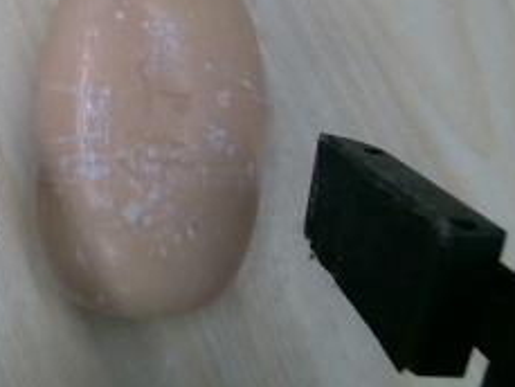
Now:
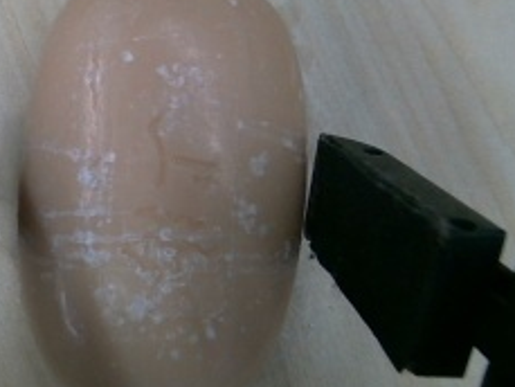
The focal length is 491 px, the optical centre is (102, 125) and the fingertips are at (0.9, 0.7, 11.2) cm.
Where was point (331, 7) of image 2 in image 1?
out of view
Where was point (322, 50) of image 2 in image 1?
[275, 28]
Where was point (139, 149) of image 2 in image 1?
[130, 85]
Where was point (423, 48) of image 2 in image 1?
[357, 26]
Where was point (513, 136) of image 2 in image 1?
[434, 96]
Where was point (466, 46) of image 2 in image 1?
[391, 24]
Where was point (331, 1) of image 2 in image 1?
out of view
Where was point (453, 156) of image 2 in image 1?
[387, 113]
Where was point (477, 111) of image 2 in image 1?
[404, 76]
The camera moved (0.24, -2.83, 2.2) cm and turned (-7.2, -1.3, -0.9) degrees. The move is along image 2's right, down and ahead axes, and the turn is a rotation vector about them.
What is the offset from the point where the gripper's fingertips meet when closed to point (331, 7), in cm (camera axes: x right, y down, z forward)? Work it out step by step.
In image 1: out of view, so can't triangulate
Depth by eye ≈ 11.8 cm
Right of the camera = (x - centre x) × depth / focal length = (331 - 102) × 11.8 / 491 = 5.5 cm
Down from the camera = (y - centre y) × depth / focal length = (7 - 125) × 11.8 / 491 = -2.8 cm
Offset = (right, down, depth) - fingertips = (5.5, -2.8, 11.8) - (0.9, 0.7, 11.2) = (4.6, -3.5, 0.6) cm
Would closing now pinch that exact spot? no
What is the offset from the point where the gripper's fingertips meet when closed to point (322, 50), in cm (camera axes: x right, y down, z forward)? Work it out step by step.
In image 1: (275, 28)
Lens distortion: small
With the camera's turn undone = (275, 28) rotated by (7.2, 1.3, 0.9) degrees = (296, -36)
Shift in y = -36 - 50 = -86 px
Pixels from centre = -36 - 125 = -161 px
Depth = (focal length × move down - pixels from centre × move ahead) / shift = (491 × (-2.83) - (-161) × 2.2) / (-86) = (-1389.53 - (-354.2)) / (-86) = -1035.33 / (-86) = 12.0 cm
Right of the camera = (x - centre x) × depth / focal length = (322 - 102) × 12.0 / 491 = 5.4 cm
Down from the camera = (y - centre y) × depth / focal length = (50 - 125) × 12.0 / 491 = -1.8 cm
Offset = (right, down, depth) - fingertips = (5.4, -1.8, 12.0) - (0.9, 0.7, 11.2) = (4.5, -2.5, 0.8) cm
Would closing now pinch that exact spot? no
